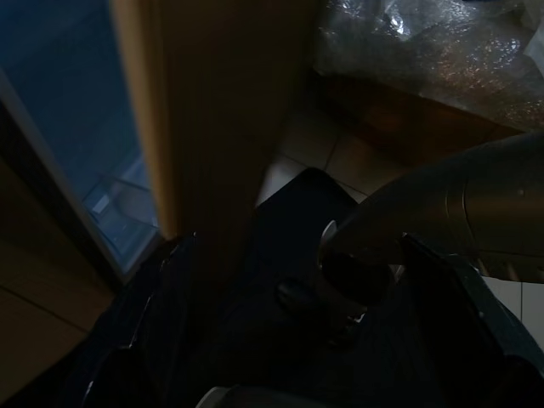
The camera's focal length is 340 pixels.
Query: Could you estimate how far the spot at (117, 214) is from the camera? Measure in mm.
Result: I'd estimate 510 mm.
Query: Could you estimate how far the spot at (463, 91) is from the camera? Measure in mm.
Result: I'd estimate 629 mm.
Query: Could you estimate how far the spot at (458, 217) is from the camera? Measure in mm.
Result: I'd estimate 251 mm.
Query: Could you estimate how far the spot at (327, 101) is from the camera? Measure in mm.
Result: I'd estimate 875 mm.
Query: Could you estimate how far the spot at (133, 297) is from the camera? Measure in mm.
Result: I'd estimate 72 mm.
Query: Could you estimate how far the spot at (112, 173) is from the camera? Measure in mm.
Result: I'd estimate 478 mm.
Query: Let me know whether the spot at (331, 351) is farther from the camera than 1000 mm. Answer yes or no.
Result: no
